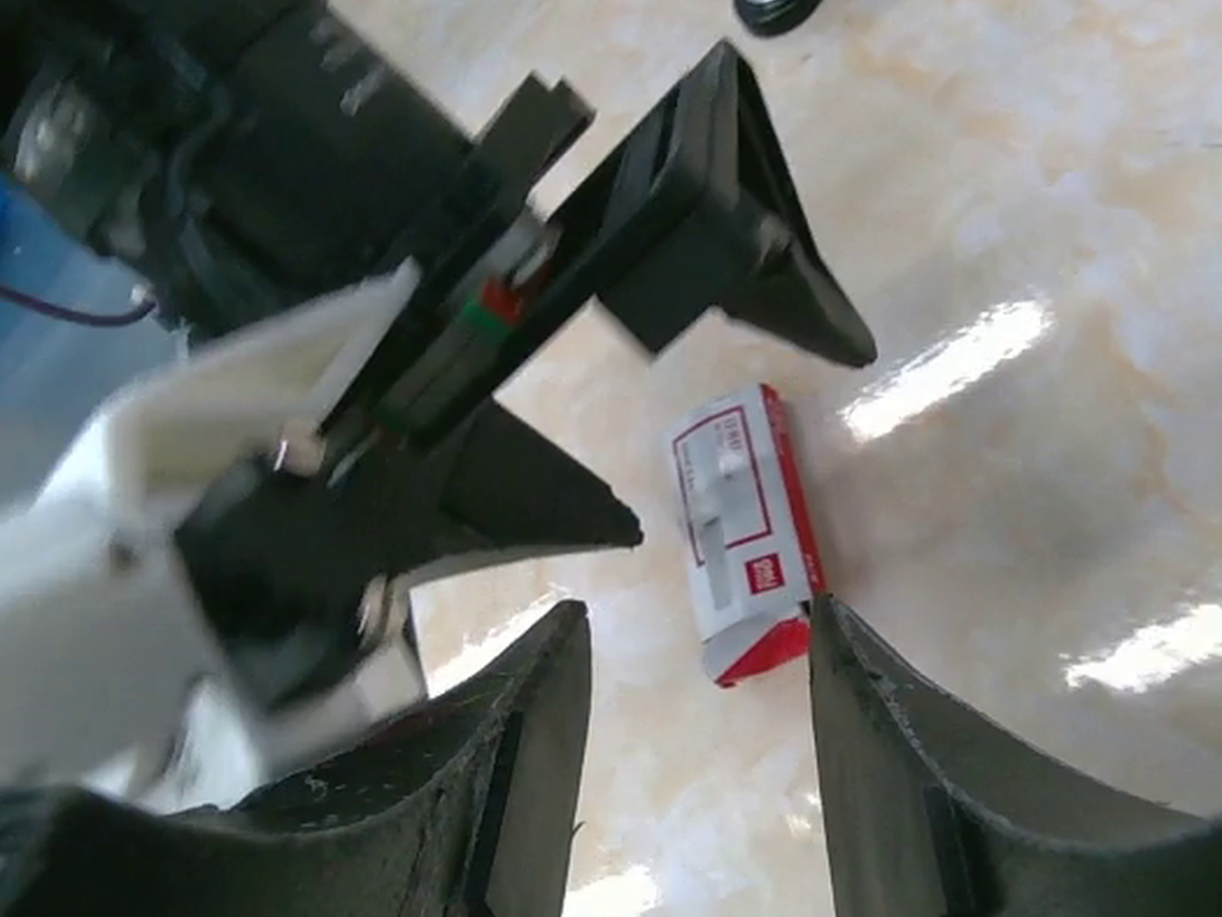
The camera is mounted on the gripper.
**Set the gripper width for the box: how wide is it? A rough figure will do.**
38 mm

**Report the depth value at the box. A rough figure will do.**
264 mm

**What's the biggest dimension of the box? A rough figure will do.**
80 mm

